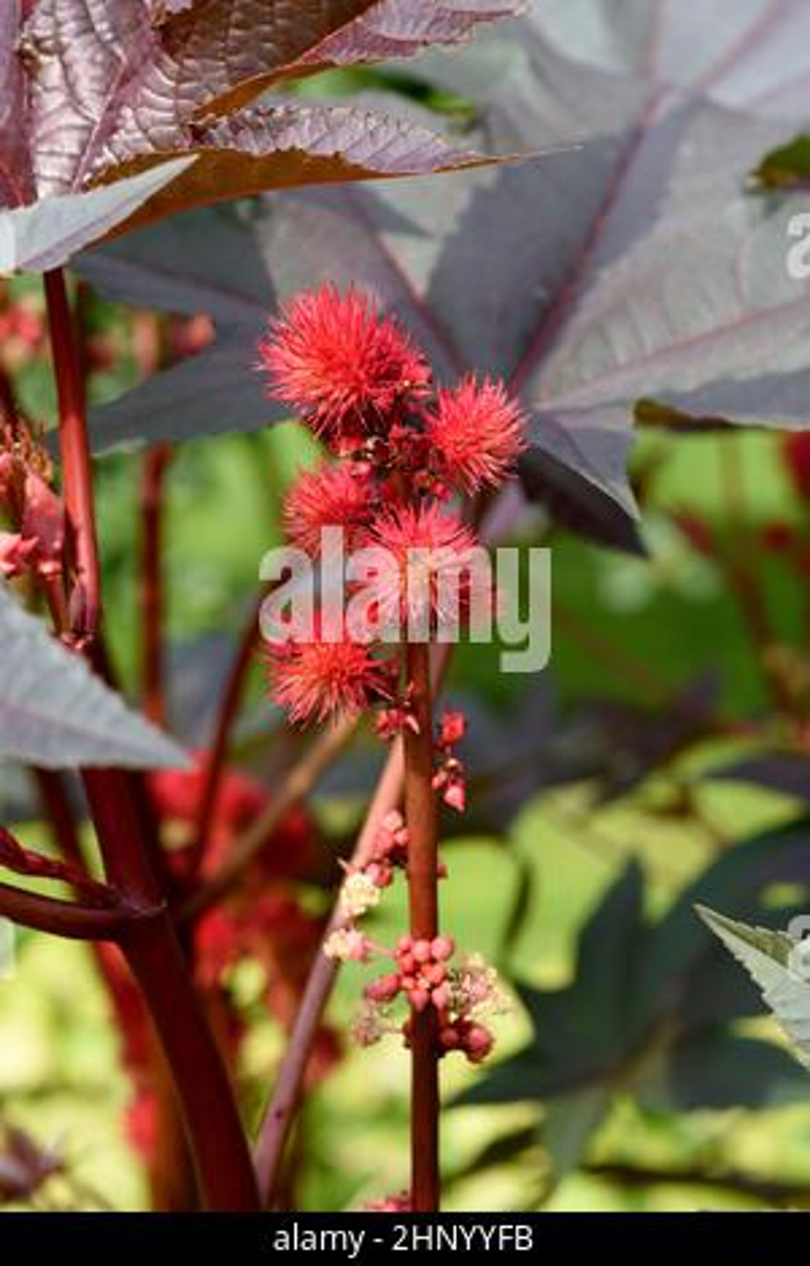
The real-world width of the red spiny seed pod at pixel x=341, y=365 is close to 1 inch.
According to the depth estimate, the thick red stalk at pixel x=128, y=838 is 22 inches from the camera.
